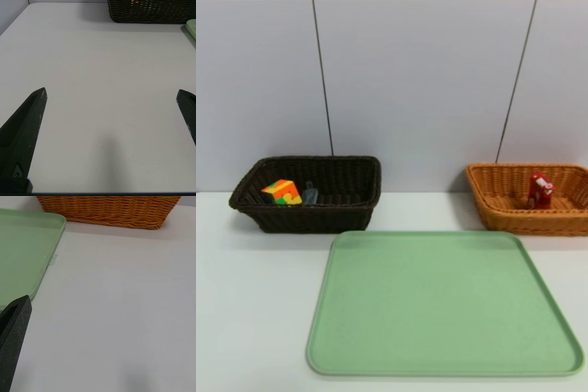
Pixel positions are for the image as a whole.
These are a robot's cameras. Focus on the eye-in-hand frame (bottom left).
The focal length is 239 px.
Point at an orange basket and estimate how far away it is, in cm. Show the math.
Pixel: (113, 204)
Edge pixels: (40, 204), (176, 204)
Size in the image = 176 - 40 = 136 px
Real size ≈ 23.9 cm
Depth = focal length × real size / size in the image = 239 × 23.9 / 136 = 42.0 cm
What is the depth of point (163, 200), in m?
0.394
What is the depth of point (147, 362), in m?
0.225
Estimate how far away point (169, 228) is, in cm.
46.1
